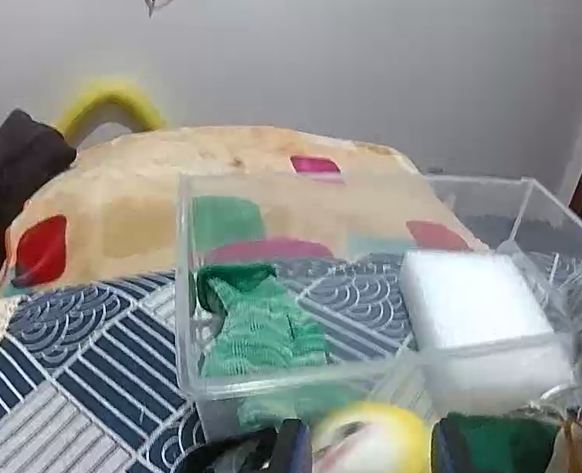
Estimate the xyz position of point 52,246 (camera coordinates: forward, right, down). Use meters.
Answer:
(0.535, -0.296, 0.002)

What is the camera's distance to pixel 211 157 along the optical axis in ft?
2.454

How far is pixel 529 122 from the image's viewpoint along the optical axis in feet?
6.424

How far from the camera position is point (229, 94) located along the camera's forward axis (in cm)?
155.5

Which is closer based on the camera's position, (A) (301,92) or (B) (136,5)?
(B) (136,5)

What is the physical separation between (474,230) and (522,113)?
6.251ft

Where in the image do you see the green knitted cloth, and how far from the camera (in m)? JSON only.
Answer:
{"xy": [258, 322], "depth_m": 0.224}

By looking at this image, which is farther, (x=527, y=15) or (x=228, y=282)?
(x=527, y=15)

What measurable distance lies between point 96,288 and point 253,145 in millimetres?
594

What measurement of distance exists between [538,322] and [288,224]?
170mm

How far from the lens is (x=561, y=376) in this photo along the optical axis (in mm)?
202

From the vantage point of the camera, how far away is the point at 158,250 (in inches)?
21.82

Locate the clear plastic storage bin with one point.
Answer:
[289, 383]

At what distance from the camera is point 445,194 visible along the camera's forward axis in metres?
0.323

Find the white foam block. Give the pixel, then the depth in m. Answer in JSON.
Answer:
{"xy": [478, 318], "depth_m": 0.255}

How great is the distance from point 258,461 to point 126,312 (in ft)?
0.486

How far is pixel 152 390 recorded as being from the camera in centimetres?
23.6

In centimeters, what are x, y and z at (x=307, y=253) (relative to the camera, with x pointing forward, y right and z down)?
(32.7, 1.1, 1.2)

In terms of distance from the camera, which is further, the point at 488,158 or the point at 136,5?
the point at 488,158

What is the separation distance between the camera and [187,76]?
1.479 meters
